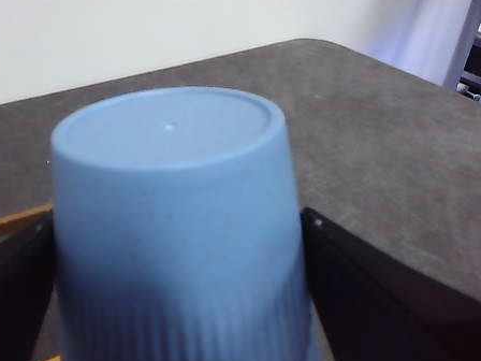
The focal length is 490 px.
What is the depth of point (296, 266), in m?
0.115
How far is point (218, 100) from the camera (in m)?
0.121
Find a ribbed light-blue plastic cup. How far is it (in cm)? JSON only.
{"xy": [183, 290], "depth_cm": 9.9}
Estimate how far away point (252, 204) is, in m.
0.102
